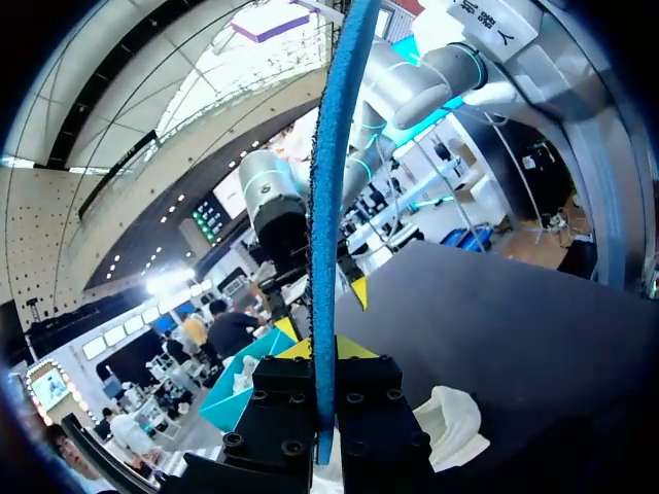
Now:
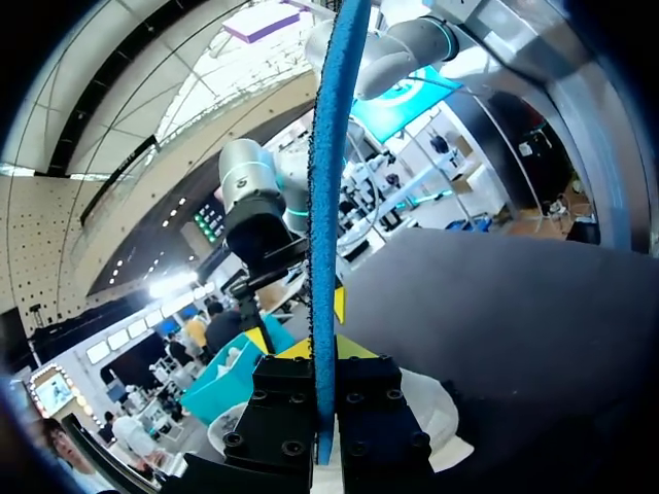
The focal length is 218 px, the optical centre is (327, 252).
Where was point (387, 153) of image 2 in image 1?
[391, 159]
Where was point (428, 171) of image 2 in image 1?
[432, 179]
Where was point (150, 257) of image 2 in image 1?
[148, 253]
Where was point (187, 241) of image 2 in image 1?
[185, 238]
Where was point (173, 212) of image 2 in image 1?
[172, 208]
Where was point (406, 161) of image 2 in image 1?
[408, 165]
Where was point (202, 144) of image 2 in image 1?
[203, 141]
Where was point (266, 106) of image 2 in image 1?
[268, 105]
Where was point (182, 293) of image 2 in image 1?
[179, 290]
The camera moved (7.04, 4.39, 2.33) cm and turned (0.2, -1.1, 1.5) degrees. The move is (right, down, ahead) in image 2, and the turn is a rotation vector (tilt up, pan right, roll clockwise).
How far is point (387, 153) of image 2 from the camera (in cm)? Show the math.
In image 1: (391, 159)
Lens distortion: too large to triangulate
Depth by eye ≈ 274.8 cm
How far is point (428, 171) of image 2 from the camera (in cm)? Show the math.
In image 1: (432, 179)
Lens distortion: too large to triangulate
Depth by eye ≈ 208.1 cm
